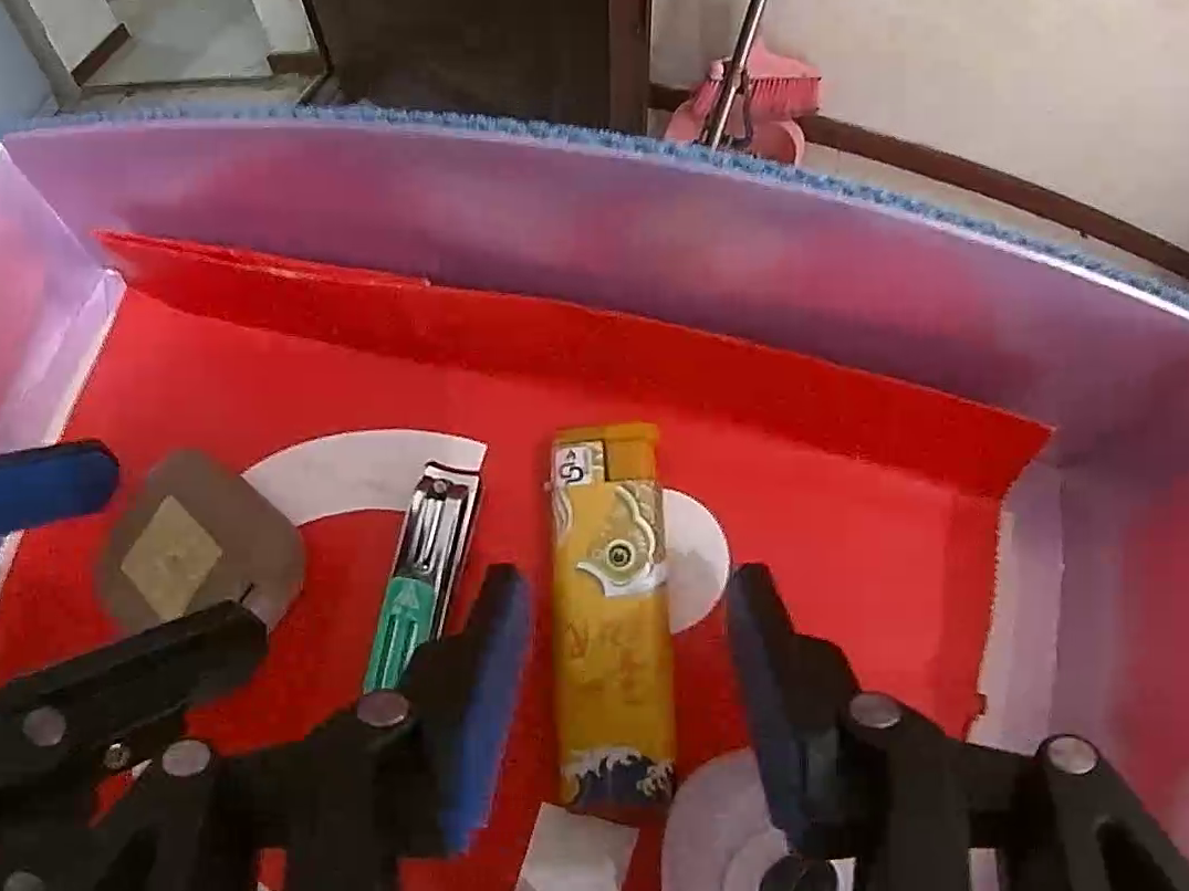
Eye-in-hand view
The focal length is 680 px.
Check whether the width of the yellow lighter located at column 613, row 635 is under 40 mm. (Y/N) Y
